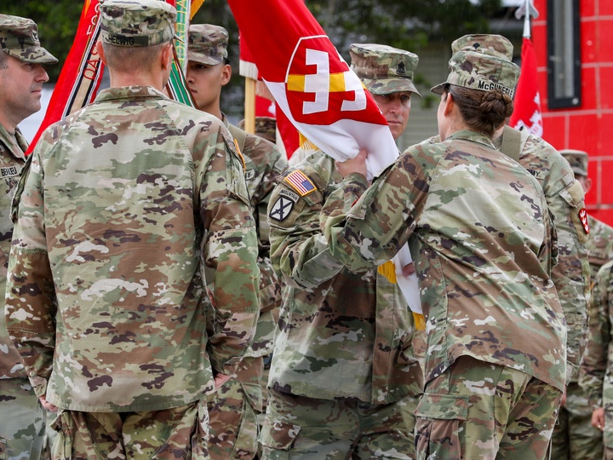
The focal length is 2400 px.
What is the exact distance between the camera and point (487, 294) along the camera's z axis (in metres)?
9.40

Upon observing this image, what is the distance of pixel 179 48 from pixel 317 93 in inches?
29.0

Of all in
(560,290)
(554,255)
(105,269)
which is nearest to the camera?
(105,269)

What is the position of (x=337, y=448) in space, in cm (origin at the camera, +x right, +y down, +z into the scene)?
(15, 102, 1122)

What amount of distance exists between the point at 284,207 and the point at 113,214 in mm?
2367

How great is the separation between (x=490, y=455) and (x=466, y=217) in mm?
944

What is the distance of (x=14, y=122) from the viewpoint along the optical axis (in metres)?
11.4

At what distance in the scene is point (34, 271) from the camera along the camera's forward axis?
9.11 m

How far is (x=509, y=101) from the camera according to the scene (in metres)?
10.0

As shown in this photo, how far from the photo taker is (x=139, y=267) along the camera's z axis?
871cm

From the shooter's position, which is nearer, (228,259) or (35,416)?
(228,259)

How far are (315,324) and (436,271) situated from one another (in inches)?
68.0

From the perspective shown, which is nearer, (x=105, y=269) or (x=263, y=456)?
(x=105, y=269)

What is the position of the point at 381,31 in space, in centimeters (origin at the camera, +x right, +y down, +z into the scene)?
(131, -343, 4169)

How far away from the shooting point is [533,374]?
30.8 ft

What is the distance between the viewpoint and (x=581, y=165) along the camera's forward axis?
19806 millimetres

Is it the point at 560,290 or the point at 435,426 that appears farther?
the point at 560,290

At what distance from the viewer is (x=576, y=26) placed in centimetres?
2611

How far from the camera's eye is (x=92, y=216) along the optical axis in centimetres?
874

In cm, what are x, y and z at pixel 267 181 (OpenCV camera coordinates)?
(-22, -27, 1337)

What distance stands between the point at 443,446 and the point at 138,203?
5.22ft

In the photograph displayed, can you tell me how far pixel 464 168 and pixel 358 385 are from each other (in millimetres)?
1776

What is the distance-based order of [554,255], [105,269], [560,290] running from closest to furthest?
[105,269] → [554,255] → [560,290]
